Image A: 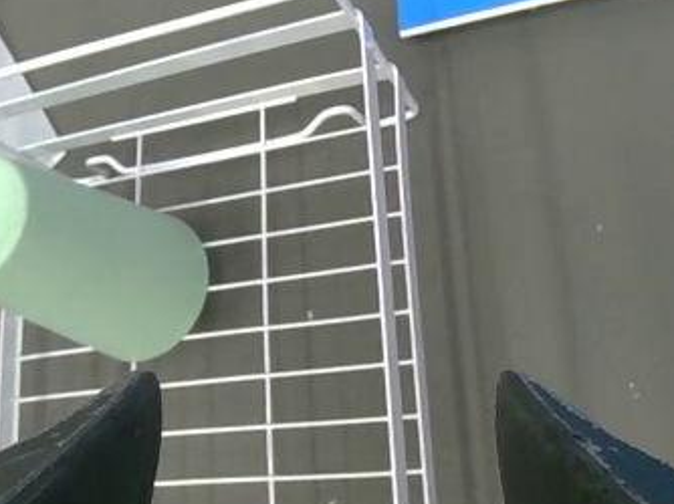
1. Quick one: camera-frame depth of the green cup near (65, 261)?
Relative to the camera, the green cup near (65, 261) sits at a depth of 34.4 centimetres.
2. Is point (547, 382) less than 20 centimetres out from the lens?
no
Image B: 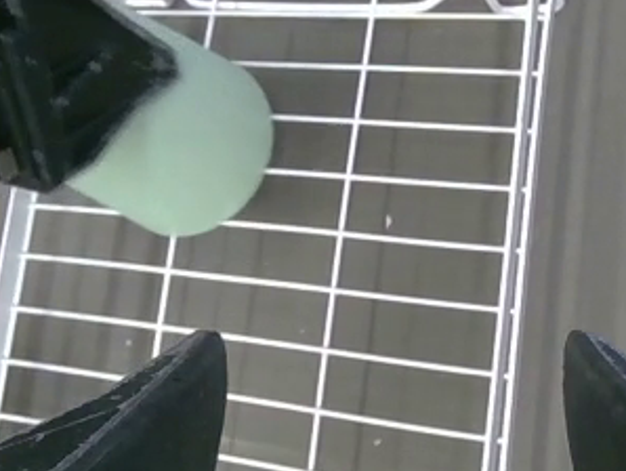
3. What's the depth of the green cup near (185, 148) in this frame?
From the viewpoint of this photo, the green cup near (185, 148) is 35.9 centimetres away.
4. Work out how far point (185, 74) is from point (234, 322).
In the real scene, point (185, 74) and point (234, 322) are separated by 13.7 centimetres, point to point.
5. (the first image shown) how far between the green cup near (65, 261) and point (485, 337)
The Euclidean distance from the green cup near (65, 261) to point (485, 337) measures 21.5 centimetres.
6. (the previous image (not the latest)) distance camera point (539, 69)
Point (539, 69) has a depth from the camera of 44.9 centimetres.
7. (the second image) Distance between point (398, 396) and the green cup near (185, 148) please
Taking depth into account, point (398, 396) and the green cup near (185, 148) are 15.0 centimetres apart.
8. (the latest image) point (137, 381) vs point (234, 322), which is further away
Out of point (137, 381) and point (234, 322), the one further from the camera is point (234, 322).
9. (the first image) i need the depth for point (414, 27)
Point (414, 27) sits 47.0 centimetres from the camera.
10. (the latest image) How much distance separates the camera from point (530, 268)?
The camera is separated from point (530, 268) by 37.7 centimetres.
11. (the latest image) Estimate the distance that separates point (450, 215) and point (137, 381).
Going straight from point (450, 215) to point (137, 381) covers 29.4 centimetres.
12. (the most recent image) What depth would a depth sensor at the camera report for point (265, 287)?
The distance from the camera to point (265, 287) is 42.7 centimetres.
